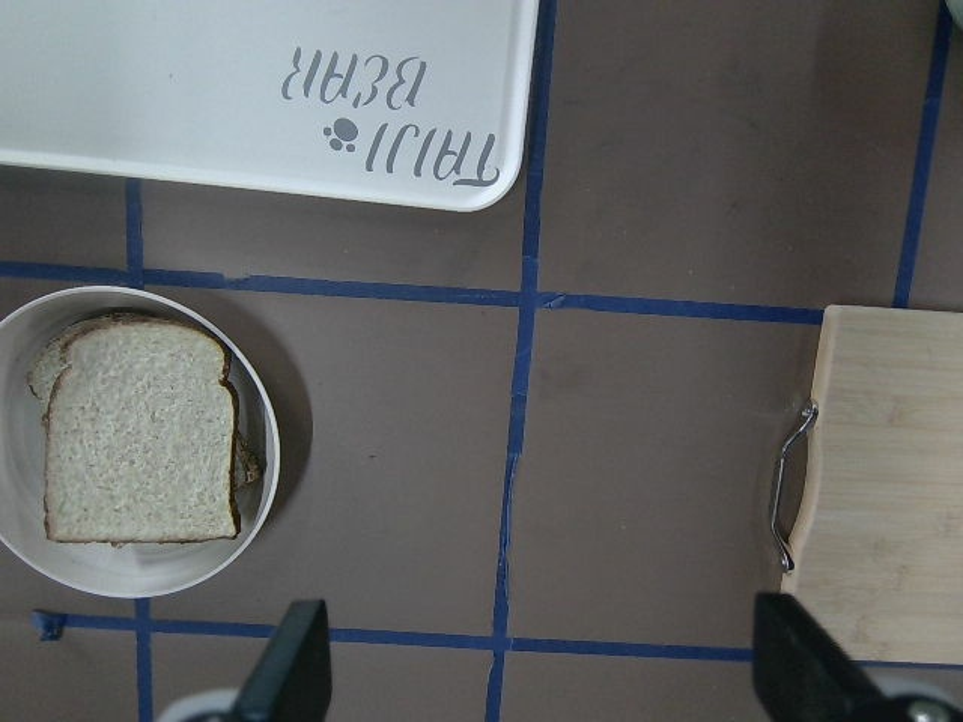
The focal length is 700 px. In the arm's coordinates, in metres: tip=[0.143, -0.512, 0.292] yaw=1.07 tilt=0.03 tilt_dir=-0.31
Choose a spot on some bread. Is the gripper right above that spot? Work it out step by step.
Bread: pixel (142, 405)
Where the gripper would land: (502, 396)
Offset right in the picture ≈ -0.213 m
Offset up in the picture ≈ 0.006 m
Picture right, in the arm's axes = (cos(yaw), sin(yaw)) = (cos(1.07), sin(1.07)) = (0.480, 0.877)
Picture up, in the arm's axes = (-sin(yaw), cos(yaw)) = (-0.877, 0.480)
Move = offset right · picture right + offset up · picture up = -0.213 · (0.480, 0.877) + 0.006 · (-0.877, 0.480) = (-0.108, -0.184) m
Target = tip + move = (0.143, -0.512) + (-0.108, -0.184) = (0.035, -0.696) m
Length of the move = √((-0.108)² + (-0.184)²) = 0.213 m
Lined up (within 0.02 m)? 0.213 ≥ 0.02, so no
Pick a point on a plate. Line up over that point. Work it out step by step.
Plate: pixel (131, 570)
Where the gripper would land: (502, 396)
Offset right in the picture ≈ -0.247 m
Offset up in the picture ≈ -0.110 m
Picture right, in the arm's axes = (cos(yaw), sin(yaw)) = (cos(1.07), sin(1.07)) = (0.480, 0.877)
Picture up, in the arm's axes = (-sin(yaw), cos(yaw)) = (-0.877, 0.480)
Move = offset right · picture right + offset up · picture up = -0.247 · (0.480, 0.877) + (-0.110) · (-0.877, 0.480) = (-0.022, -0.269) m
Target = tip + move = (0.143, -0.512) + (-0.022, -0.269) = (0.121, -0.781) m
Length of the move = √((-0.022)² + (-0.269)²) = 0.270 m
Already lined up (within 0.02 m)? 0.270 ≥ 0.02, so no
